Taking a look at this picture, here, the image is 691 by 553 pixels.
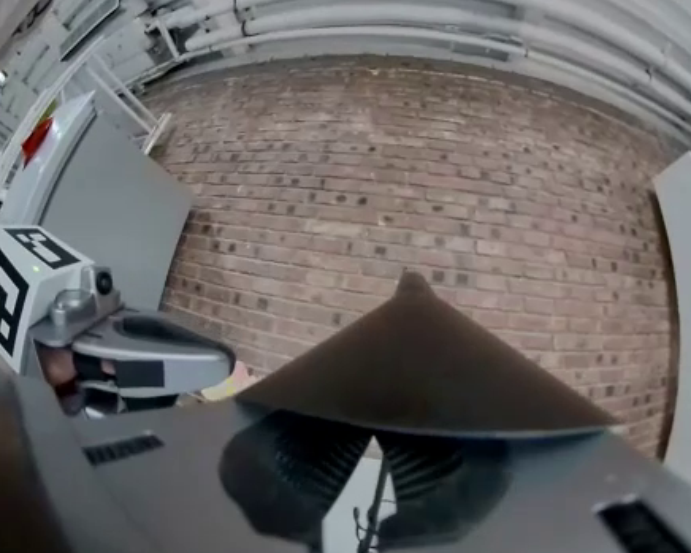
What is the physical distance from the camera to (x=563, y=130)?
2.421 feet

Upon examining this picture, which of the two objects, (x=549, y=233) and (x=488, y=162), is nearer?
(x=549, y=233)

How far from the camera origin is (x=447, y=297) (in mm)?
713

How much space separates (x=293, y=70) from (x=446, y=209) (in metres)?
1.173

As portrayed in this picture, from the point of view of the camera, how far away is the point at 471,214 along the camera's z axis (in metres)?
0.747

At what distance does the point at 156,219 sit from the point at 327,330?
0.702m

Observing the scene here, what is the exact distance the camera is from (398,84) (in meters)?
0.918

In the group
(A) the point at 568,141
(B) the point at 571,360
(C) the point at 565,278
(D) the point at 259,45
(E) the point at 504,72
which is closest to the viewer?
(B) the point at 571,360

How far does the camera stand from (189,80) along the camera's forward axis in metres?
1.260

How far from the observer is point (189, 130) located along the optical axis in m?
1.085

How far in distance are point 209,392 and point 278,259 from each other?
0.557m

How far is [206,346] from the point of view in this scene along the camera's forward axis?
159mm

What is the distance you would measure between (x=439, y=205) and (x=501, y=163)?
34.5 centimetres

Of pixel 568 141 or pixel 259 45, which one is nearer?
pixel 568 141

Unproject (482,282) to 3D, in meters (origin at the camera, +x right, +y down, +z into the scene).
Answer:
(0.441, 0.030, 0.700)

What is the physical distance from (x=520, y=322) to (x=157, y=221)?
1.273 meters

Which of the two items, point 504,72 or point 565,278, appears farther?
point 504,72

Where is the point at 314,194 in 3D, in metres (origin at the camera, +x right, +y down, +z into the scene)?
(-0.120, -0.303, 0.856)

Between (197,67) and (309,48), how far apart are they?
0.954 m

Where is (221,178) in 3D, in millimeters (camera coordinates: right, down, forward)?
(-558, -415, 953)

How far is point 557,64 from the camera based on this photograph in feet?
2.213

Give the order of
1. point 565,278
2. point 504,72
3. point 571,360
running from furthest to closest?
point 504,72
point 565,278
point 571,360

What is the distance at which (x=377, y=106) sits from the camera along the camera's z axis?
0.902 meters
